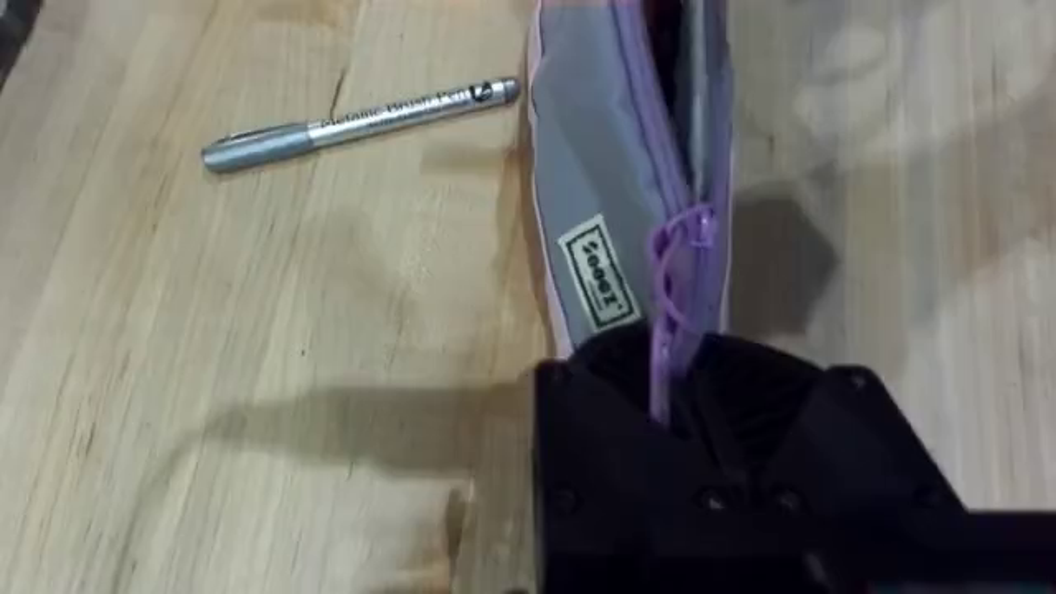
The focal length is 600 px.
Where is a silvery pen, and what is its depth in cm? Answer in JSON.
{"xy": [357, 122], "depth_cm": 26.9}
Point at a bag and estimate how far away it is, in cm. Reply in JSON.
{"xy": [619, 182], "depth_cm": 18.7}
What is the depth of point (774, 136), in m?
0.30
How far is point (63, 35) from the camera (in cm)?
27.1
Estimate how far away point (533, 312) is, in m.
0.26
